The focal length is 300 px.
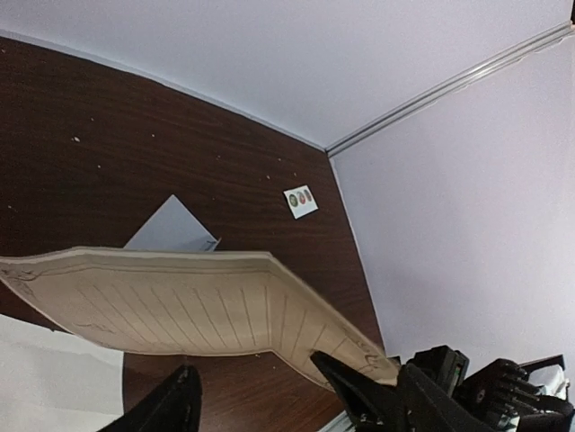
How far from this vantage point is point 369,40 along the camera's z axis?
57.5 centimetres

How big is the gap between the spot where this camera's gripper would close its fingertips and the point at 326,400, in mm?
539

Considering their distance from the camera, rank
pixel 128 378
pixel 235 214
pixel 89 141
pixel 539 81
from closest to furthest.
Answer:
pixel 128 378 < pixel 89 141 < pixel 235 214 < pixel 539 81

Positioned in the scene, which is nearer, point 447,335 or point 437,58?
point 437,58

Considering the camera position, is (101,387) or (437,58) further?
(437,58)

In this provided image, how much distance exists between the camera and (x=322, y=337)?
0.576 ft

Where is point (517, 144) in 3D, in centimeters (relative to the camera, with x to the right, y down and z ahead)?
(60.6, -22.0, 65.4)

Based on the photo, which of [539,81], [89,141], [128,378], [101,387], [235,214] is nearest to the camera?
[101,387]

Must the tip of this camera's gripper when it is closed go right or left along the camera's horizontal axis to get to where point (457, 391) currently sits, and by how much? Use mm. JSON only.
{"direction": "right", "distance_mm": 110}

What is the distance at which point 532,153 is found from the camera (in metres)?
0.63

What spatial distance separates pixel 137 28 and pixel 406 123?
778mm

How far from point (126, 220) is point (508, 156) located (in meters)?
0.89

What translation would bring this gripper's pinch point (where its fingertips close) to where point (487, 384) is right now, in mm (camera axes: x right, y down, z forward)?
(102, 33, 32)

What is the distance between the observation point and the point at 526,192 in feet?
2.09

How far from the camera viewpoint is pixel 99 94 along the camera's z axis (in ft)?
1.29

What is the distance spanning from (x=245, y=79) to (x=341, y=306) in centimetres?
56.7

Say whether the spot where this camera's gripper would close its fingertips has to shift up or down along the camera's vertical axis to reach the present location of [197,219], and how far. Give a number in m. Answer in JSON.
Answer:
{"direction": "up", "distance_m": 0.063}

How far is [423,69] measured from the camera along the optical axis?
2.315 ft

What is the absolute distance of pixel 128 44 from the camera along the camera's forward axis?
1.382 ft

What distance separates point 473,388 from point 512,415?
0.05m

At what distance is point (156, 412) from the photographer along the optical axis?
6.3 cm

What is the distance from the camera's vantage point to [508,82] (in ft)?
2.18

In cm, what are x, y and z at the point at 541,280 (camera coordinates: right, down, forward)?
(63.2, 14.1, 59.3)

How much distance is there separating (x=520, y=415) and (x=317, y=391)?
19.74 inches

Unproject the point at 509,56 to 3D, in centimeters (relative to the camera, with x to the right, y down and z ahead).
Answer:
(63.3, -49.8, 64.2)

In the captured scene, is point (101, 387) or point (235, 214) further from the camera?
point (235, 214)

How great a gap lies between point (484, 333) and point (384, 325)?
0.30 metres
